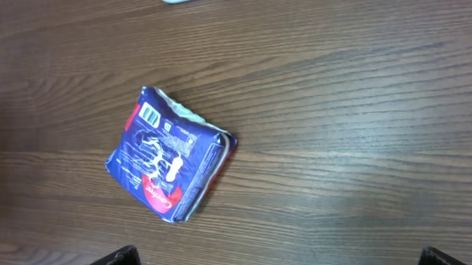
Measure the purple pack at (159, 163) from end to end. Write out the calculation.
Actual size ≈ 12.5 cm
Edge pixels: (138, 198), (192, 112)
Apparent size = √((192 − 138)² + (198 − 112)²) = 102 px
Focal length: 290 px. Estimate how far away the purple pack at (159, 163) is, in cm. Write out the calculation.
Distance from the camera = focal length × actual size ÷ apparent size = 290 × 12.5 ÷ 102 = 35.5 cm
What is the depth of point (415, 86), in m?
0.316
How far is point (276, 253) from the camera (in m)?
0.355
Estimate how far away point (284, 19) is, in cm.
36.1
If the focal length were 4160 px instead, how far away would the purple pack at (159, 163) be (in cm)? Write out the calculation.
Distance from the camera = focal length × actual size ÷ apparent size = 4160 × 12.5 ÷ 102 = 509.8 cm
